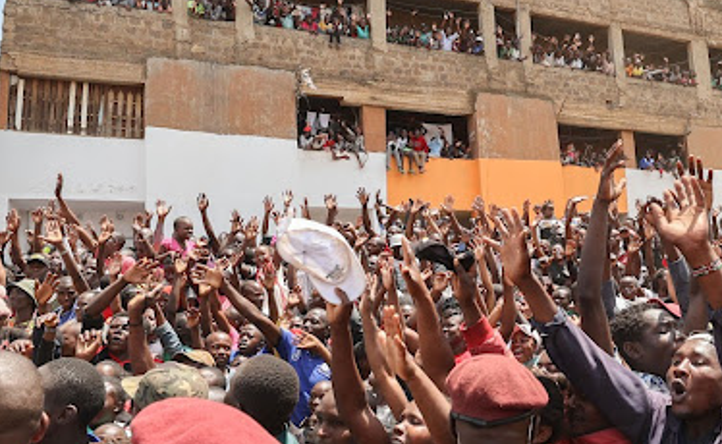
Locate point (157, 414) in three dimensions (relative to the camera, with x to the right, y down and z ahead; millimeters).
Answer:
(-416, 401, 1528)

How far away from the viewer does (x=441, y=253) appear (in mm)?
4447

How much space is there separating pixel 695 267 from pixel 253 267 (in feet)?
26.1

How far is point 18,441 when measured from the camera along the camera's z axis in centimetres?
200

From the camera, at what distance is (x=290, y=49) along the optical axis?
1894cm

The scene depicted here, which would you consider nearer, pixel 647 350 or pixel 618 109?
pixel 647 350

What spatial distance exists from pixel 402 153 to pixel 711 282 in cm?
1719

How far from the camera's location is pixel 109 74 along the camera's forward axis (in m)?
17.2

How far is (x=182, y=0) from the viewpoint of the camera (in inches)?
714

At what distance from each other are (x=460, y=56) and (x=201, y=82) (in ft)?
24.0

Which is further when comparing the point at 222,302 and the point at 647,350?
the point at 222,302

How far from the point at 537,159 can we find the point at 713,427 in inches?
738

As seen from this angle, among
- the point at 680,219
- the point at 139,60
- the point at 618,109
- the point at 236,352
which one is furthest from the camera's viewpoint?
the point at 618,109

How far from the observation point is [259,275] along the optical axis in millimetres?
8576

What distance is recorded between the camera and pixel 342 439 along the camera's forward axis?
3.17 m

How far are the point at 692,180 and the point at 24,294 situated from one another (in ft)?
20.1

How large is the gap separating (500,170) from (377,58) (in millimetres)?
4582

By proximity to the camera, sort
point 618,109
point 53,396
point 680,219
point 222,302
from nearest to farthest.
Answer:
point 680,219 < point 53,396 < point 222,302 < point 618,109

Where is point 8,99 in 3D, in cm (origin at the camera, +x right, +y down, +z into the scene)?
(-754, -262, 1666)

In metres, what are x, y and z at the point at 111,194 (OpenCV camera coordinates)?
(-5.51, -0.60, 16.83)

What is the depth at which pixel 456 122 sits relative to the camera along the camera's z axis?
21237mm

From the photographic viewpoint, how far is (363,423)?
2.82 metres
